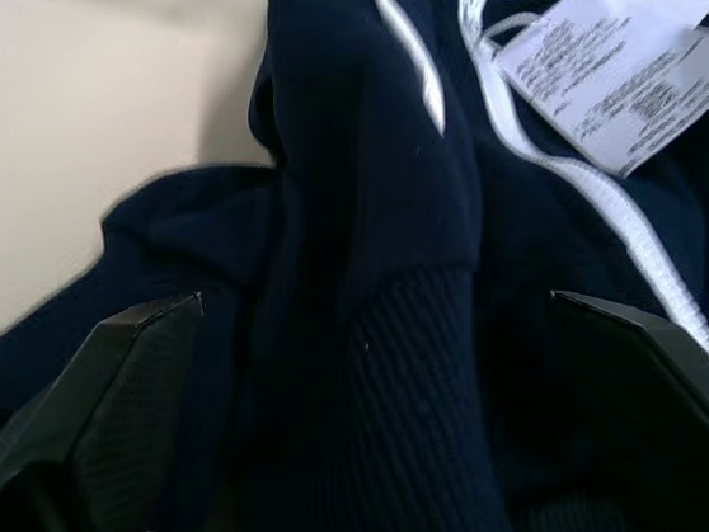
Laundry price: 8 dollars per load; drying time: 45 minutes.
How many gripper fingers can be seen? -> Two gripper fingers.
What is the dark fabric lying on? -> The dark fabric is lying on a pale, cream-coloured surface.
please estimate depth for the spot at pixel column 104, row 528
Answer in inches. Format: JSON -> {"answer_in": 2.4}
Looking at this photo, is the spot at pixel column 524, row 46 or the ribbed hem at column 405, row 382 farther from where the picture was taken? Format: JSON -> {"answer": "spot at pixel column 524, row 46"}
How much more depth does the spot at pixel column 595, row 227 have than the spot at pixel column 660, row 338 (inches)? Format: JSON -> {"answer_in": 1.9}
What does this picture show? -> It shows a crumpled navy blue garment with ribbed fabric, white trim and a white printed tag, seen between two dark gripper fingers on a pale surface.
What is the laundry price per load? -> The laundry price is 8 dollars per load.
